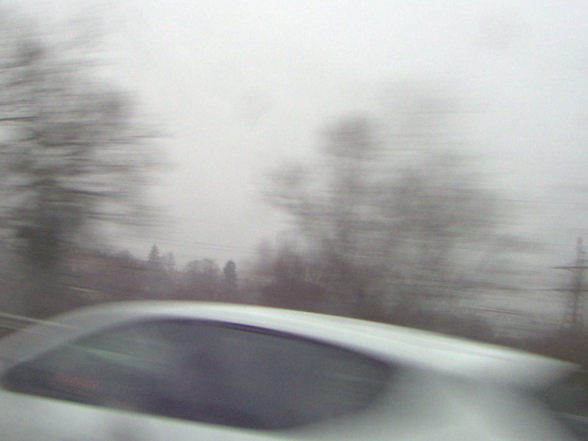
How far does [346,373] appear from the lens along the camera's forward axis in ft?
7.84

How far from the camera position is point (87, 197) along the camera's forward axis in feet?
67.7

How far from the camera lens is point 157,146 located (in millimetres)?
20783

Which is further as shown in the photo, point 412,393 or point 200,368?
point 200,368

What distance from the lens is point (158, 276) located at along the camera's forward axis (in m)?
18.8

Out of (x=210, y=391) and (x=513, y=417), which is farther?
(x=210, y=391)

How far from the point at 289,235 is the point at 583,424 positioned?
36061 mm

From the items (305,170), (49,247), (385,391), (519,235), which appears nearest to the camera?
(385,391)

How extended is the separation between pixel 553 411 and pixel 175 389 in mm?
1391

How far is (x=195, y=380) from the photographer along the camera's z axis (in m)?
2.60

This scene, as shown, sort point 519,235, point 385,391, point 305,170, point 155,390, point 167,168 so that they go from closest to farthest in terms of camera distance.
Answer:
point 385,391 < point 155,390 < point 167,168 < point 519,235 < point 305,170

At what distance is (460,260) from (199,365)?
26.0 metres

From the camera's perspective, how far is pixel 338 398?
2317 mm

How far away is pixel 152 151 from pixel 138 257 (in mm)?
3754

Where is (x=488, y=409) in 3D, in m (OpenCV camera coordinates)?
(0.65, 0.61, 2.25)

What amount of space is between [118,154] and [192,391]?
1879 centimetres

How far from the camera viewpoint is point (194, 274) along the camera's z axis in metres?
67.1

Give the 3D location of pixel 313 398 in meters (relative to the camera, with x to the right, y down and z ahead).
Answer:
(0.07, 0.61, 2.31)

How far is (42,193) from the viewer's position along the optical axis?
1857 cm

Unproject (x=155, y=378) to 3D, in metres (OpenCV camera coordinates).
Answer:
(-0.58, 0.64, 2.66)

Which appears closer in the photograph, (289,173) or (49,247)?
(49,247)

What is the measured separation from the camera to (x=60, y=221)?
61.4 ft

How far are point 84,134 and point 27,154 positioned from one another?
3.44m
